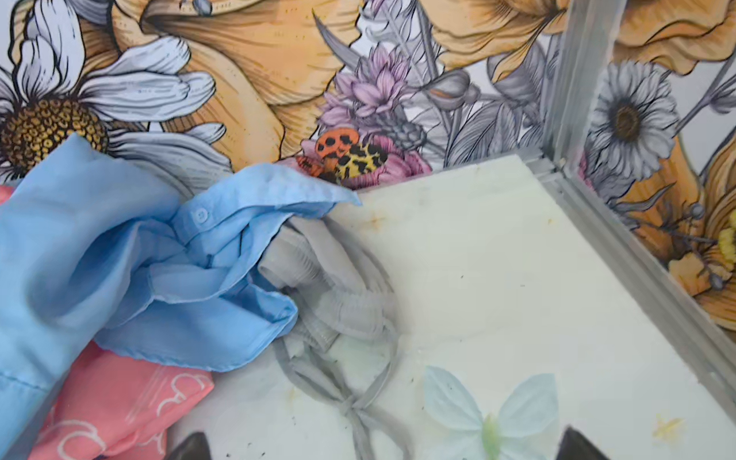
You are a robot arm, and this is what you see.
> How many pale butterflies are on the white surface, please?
There is one pale butterfly on the white surface.
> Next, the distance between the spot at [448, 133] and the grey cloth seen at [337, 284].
265 mm
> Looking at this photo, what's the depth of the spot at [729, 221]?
322 mm
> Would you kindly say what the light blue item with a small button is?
It is a light blue garment, likely a shirt.
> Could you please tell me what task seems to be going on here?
Sorting or tidying clothes
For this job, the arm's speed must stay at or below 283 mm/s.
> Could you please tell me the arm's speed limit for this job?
283 mm/s
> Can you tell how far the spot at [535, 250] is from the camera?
386 mm
